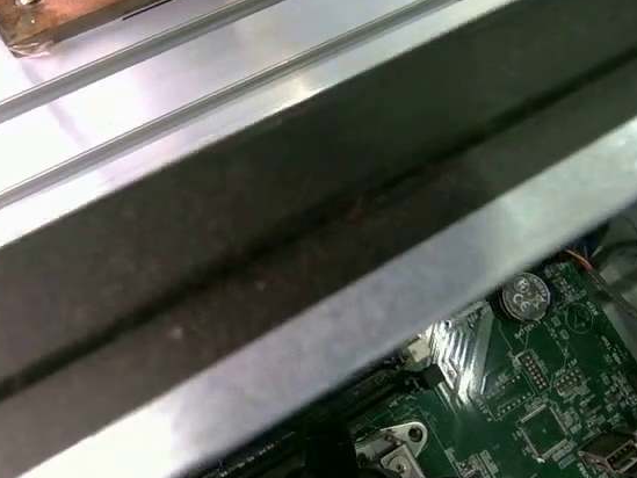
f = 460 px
Is point 313,6 more than 20 inches from where the picture was taken? Answer in JSON.
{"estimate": false}

Which is closer to where the photo was taken from, point 255,429 or point 120,12? Answer in JSON.
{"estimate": "point 255,429"}

depth check: point 544,279 vs point 368,49, which is farther
Answer in JSON.
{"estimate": "point 368,49"}

